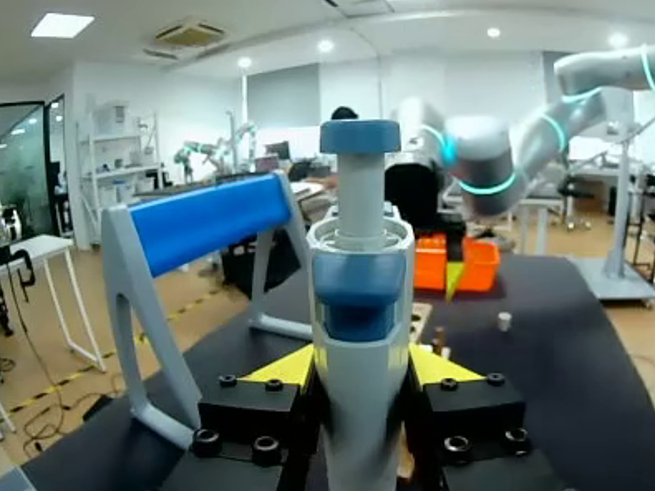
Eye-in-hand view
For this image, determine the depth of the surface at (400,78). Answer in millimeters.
5083
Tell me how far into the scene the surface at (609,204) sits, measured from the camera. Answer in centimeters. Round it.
408
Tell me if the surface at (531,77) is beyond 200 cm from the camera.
yes
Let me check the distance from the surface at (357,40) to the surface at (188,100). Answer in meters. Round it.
3.01
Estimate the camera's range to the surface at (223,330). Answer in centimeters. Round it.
60
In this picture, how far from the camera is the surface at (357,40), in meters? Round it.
4.33
